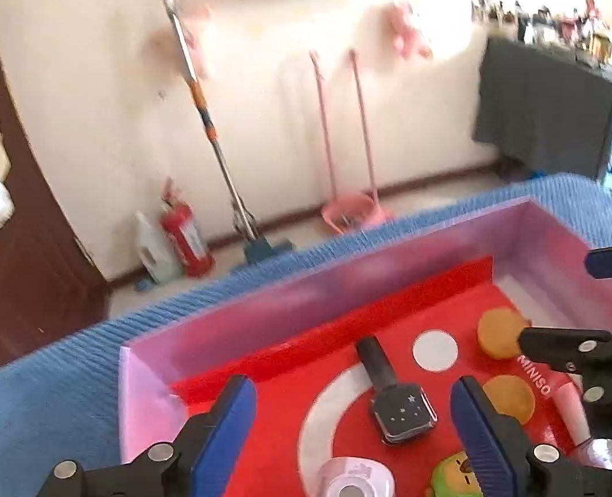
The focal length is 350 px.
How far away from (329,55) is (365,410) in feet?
3.952

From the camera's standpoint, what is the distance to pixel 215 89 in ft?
3.583

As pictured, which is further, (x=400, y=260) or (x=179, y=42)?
(x=179, y=42)

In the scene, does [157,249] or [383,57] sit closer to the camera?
[383,57]

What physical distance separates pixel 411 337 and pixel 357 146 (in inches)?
48.97

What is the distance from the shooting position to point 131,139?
3.616 ft

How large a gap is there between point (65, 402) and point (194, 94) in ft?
3.100

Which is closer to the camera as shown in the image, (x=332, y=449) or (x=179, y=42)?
(x=332, y=449)

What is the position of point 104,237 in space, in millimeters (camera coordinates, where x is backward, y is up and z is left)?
(-1286, 65, 823)

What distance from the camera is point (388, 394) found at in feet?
0.642

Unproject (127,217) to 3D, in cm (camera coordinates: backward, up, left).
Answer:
(-127.5, 13.6, 70.6)

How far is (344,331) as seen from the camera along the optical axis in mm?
236

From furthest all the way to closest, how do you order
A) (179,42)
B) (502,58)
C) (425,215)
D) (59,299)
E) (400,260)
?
1. (502,58)
2. (59,299)
3. (179,42)
4. (425,215)
5. (400,260)

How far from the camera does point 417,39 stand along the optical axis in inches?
42.29

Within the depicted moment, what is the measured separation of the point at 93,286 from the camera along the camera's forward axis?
1.263m

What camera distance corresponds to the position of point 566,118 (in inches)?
37.24

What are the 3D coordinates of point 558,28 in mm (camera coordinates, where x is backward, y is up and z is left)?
(-1064, 1051, -1068)

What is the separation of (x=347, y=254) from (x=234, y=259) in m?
1.155

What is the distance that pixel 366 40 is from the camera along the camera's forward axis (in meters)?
1.114

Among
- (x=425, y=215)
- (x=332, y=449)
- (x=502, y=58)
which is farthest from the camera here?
(x=502, y=58)

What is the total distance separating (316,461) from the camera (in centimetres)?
18.9

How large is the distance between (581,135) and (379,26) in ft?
2.646

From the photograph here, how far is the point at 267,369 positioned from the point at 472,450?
0.168m
